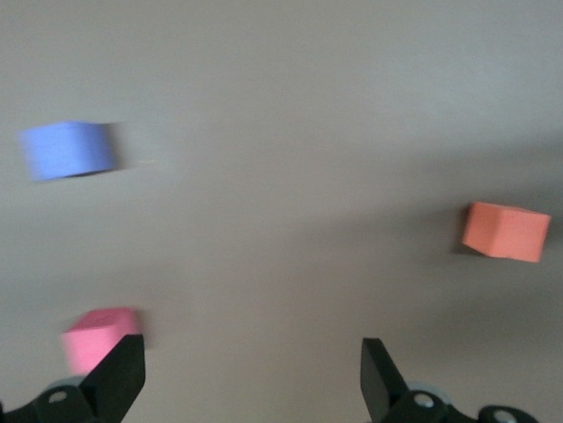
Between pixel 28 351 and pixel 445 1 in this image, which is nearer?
pixel 445 1

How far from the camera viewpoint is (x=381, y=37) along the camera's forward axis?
0.456m

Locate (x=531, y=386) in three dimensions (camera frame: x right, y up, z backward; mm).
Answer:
(373, -261, -545)

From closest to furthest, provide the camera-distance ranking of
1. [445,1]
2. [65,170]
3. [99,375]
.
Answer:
[99,375]
[65,170]
[445,1]

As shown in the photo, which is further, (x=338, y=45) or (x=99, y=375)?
(x=338, y=45)

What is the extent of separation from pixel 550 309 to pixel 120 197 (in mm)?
621

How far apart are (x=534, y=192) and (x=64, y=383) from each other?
565mm

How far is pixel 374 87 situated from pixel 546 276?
1.174 ft

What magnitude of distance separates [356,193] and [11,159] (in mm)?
453

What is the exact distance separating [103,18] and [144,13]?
0.050m

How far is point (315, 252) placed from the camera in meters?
0.503

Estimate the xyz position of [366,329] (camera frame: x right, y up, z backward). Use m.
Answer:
(0.122, -0.169, -0.525)

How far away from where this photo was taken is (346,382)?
0.539 m

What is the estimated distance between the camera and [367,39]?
0.456 m

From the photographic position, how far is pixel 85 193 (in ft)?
1.582

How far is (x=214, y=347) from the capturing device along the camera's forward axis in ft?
1.723

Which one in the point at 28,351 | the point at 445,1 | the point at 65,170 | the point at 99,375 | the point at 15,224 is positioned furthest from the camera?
the point at 28,351

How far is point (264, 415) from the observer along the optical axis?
1.794 ft

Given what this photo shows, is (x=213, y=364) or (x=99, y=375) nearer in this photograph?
(x=99, y=375)

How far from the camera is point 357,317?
521mm

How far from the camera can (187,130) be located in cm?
47.1

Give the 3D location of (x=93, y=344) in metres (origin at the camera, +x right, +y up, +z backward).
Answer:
(-0.239, -0.169, -0.458)

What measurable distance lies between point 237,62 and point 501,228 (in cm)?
38.0
